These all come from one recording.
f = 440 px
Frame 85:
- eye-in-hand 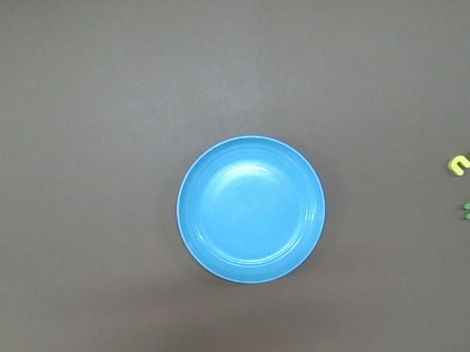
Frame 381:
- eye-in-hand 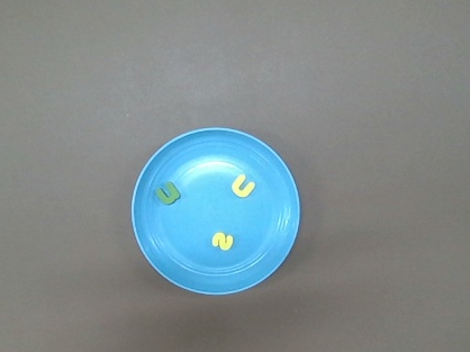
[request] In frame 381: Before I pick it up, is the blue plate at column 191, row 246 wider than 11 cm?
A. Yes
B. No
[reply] A
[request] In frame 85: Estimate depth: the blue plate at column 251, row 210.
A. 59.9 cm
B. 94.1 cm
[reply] A
